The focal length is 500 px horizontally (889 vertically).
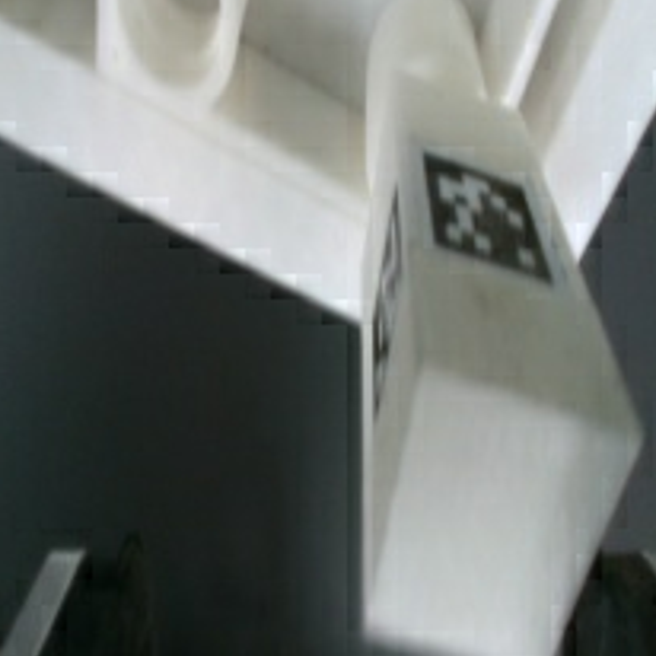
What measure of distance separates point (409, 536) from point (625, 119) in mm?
104

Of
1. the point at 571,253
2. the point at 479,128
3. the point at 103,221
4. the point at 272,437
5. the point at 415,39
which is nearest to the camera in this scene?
the point at 571,253

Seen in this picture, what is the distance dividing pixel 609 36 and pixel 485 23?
0.125 ft

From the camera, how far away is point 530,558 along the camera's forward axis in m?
0.083

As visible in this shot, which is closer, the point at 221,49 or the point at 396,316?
the point at 396,316

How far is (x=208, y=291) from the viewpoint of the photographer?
20.8 cm

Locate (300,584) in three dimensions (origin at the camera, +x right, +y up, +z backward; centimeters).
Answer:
(-1.5, -8.2, -28.8)

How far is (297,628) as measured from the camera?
30.6 cm

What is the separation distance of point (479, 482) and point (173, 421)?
0.620ft

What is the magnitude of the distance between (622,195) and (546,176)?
5.8 cm

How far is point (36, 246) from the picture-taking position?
0.651 feet

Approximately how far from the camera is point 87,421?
9.49 inches

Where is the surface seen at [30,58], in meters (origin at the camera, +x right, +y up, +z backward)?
(-0.081, 0.041, -0.137)

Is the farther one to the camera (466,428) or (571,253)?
(571,253)

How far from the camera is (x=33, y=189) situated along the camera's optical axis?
7.46 inches

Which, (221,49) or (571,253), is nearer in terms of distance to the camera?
(571,253)

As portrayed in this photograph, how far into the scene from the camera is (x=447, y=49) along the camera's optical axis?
5.54 inches

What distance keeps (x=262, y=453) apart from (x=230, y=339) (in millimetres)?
44

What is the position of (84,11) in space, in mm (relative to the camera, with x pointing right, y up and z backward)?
(-69, 51, -143)

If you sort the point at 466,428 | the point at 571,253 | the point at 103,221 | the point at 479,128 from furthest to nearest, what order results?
1. the point at 103,221
2. the point at 479,128
3. the point at 571,253
4. the point at 466,428

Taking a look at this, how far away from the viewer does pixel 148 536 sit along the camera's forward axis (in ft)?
0.907

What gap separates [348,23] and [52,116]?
0.296 feet

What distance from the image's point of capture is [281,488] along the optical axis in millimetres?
256
